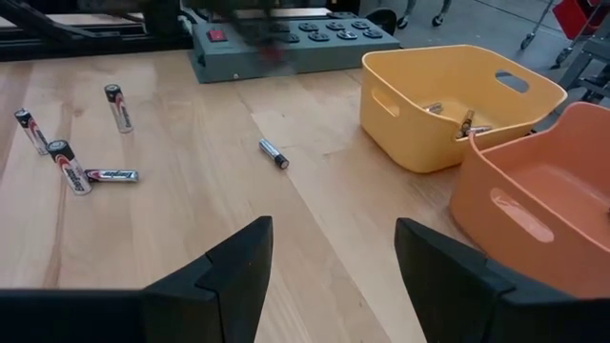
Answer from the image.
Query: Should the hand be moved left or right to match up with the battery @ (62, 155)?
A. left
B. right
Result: A. left
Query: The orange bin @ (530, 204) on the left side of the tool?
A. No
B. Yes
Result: A. No
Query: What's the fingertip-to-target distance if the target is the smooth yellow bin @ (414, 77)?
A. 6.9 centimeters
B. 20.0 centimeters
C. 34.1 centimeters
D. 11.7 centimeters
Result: C. 34.1 centimeters
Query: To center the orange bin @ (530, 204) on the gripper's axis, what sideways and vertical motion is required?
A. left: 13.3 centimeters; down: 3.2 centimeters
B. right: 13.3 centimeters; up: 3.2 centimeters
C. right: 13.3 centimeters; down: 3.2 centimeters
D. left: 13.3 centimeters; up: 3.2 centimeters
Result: C. right: 13.3 centimeters; down: 3.2 centimeters
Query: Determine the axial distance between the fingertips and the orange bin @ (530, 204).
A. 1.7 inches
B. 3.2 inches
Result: B. 3.2 inches
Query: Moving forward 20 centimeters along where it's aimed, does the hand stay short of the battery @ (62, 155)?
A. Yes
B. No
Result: B. No
